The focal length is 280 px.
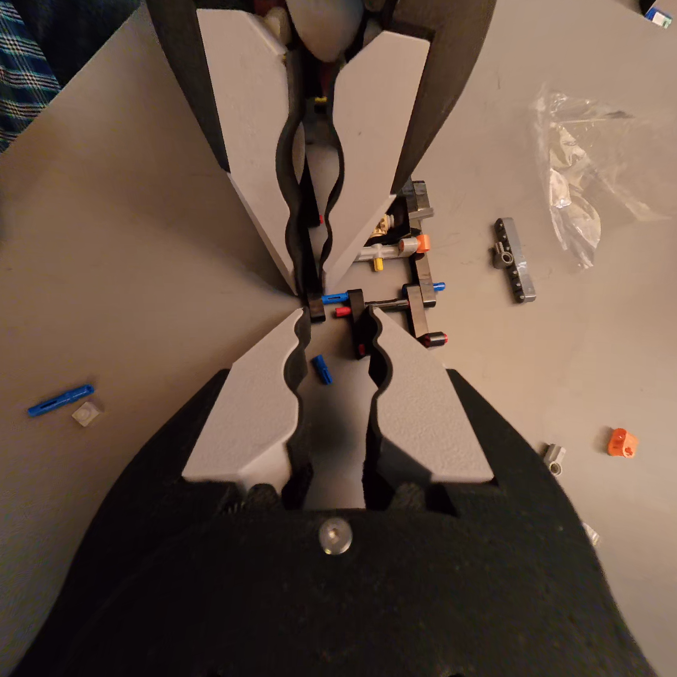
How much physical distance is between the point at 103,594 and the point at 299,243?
12.3 cm

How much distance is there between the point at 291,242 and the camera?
0.125m

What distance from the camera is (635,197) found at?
0.660 feet

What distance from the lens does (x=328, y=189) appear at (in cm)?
17.2

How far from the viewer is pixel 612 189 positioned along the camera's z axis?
200 mm

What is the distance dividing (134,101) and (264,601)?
24.3 centimetres

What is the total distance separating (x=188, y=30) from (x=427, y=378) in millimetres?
121

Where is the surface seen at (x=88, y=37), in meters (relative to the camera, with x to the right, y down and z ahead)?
(-0.201, -0.242, 0.228)

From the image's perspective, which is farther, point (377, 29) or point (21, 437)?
point (21, 437)

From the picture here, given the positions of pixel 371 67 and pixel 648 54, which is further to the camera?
pixel 648 54

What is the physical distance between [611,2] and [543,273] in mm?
270

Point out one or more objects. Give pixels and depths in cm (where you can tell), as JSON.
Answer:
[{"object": "grey plate", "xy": [87, 413], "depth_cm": 12.8}, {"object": "short blue pin", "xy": [322, 369], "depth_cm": 14.6}, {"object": "clear plastic bag", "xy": [575, 176]}, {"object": "black lego assembly", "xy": [417, 307], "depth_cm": 15.7}, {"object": "orange connector", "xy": [621, 447], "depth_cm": 15.6}, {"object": "long blue pin", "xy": [60, 399], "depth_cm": 12.7}]

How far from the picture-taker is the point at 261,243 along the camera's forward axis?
160 mm

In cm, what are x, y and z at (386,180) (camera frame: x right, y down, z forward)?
(1.7, -5.7, 10.2)

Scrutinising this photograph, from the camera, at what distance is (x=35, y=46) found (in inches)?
8.35

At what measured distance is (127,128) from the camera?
0.163 metres

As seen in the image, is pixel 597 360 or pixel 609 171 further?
pixel 609 171

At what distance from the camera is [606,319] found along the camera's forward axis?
179 millimetres
